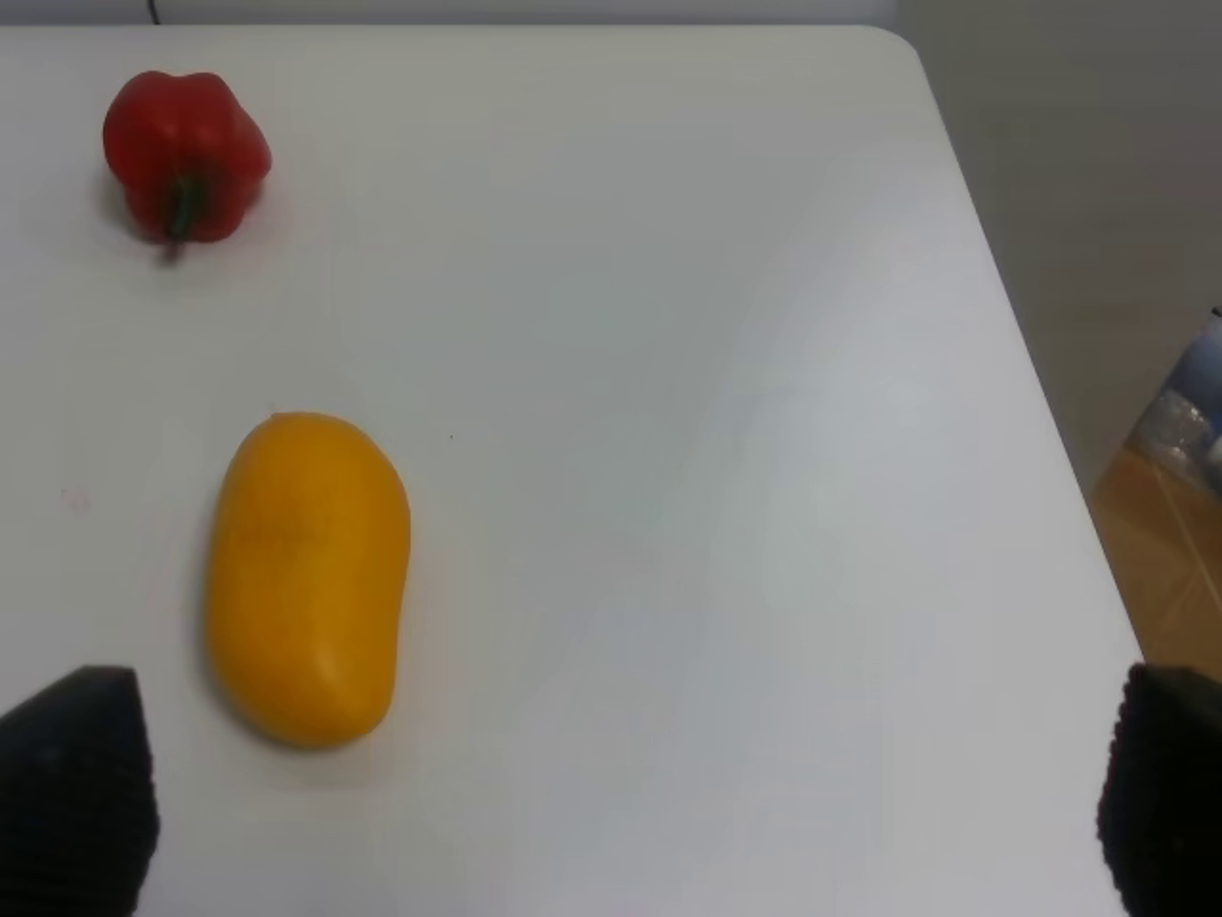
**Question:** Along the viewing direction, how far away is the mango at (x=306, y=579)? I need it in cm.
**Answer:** 36.4 cm

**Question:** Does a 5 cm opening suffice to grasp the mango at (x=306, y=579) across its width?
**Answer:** no

